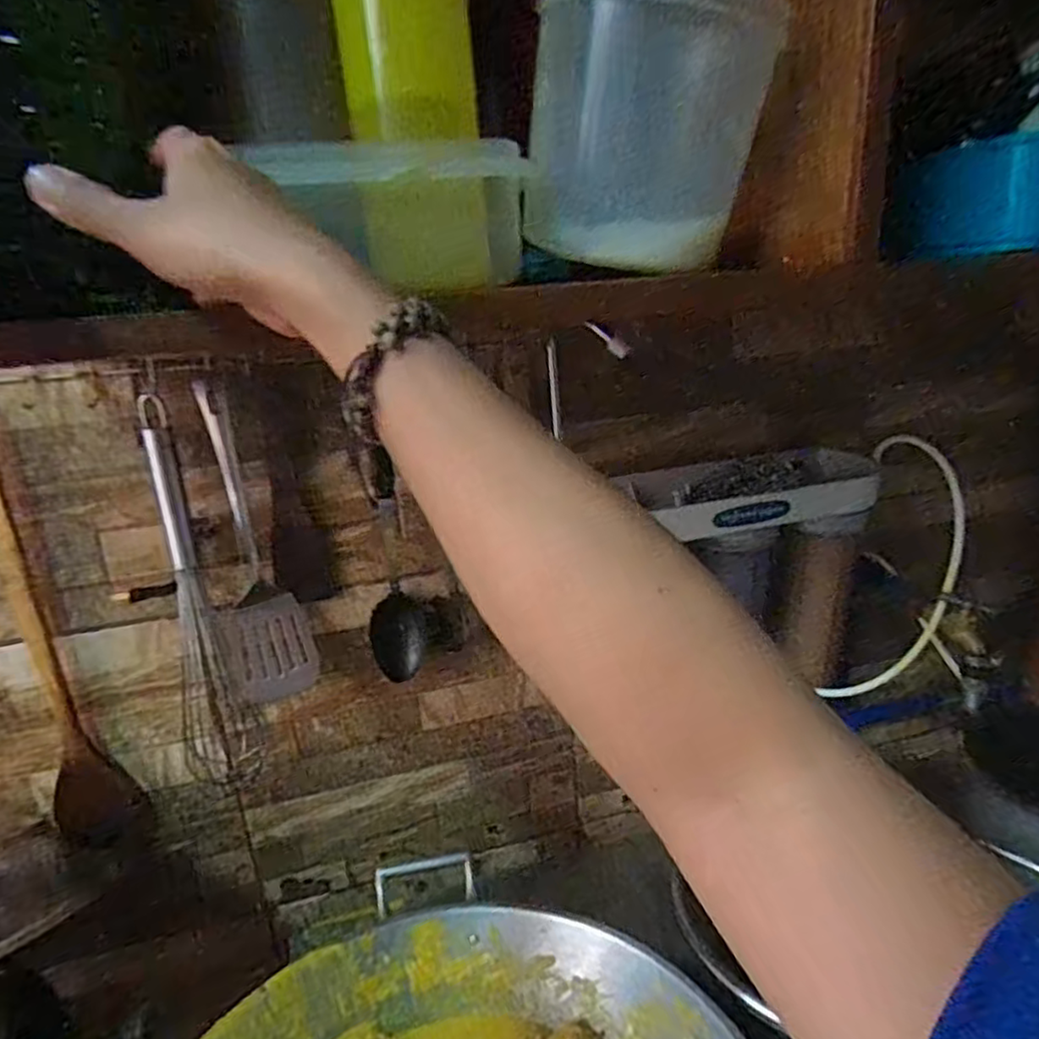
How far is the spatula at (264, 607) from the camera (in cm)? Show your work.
Opposite edges: (193, 382), (311, 688)
True size ≈ 31.7 cm
Size in the image = √((311 − 193)² + (688 − 382)²) = 328 px
Focal length ≈ 670 px
Depth = focal length × true size / size in the image = 670 × 31.7 / 328 = 64.8 cm
